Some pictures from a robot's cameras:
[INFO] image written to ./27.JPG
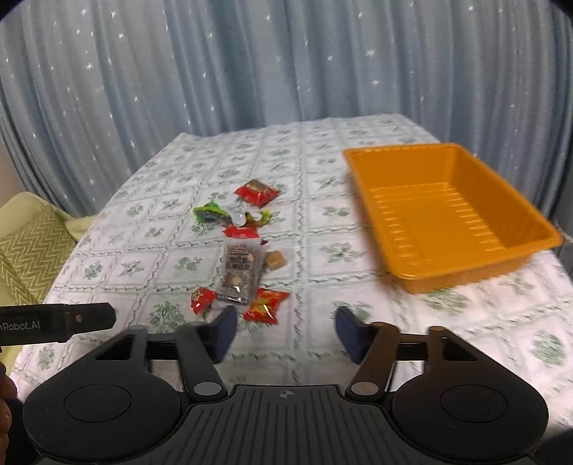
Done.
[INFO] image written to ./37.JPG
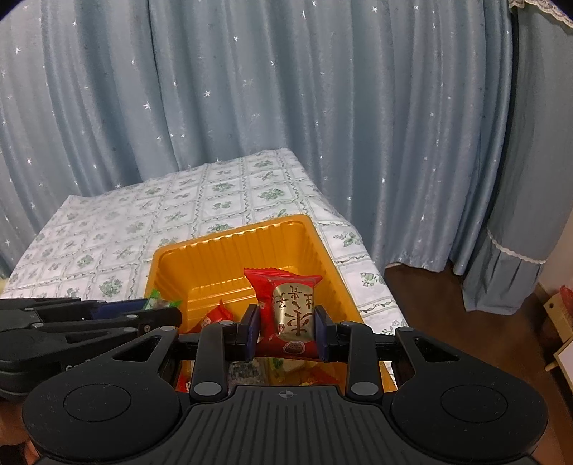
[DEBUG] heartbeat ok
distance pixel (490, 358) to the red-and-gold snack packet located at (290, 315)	127.7 cm
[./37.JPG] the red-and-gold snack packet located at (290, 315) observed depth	12.9 cm
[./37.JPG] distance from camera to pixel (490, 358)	87.5 cm
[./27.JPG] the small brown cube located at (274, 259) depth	31.4 cm
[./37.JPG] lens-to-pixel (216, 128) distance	74.3 cm
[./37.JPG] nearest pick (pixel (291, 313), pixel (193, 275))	pixel (291, 313)
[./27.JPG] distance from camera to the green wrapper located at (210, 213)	39.4 cm
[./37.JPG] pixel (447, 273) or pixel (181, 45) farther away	pixel (447, 273)
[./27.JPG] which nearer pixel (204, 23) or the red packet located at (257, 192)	the red packet located at (257, 192)
